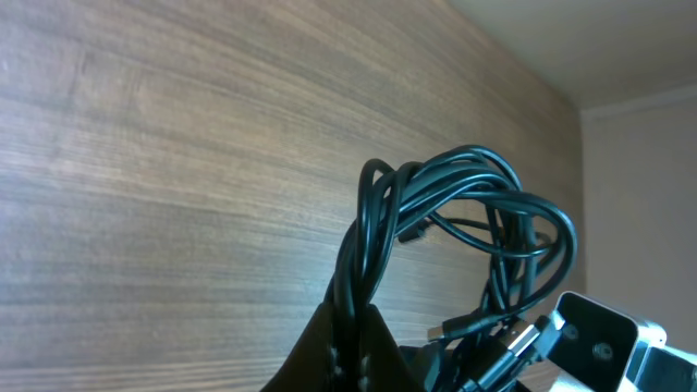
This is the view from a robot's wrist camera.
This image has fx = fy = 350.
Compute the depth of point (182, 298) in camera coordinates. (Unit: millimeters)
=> 284 mm
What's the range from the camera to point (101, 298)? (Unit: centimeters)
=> 25.2 cm
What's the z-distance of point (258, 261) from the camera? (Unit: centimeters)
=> 32.7 cm
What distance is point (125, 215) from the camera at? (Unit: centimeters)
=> 26.6 cm
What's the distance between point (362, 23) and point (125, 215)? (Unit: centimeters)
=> 33.9 cm
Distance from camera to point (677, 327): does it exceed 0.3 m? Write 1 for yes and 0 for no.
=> 1
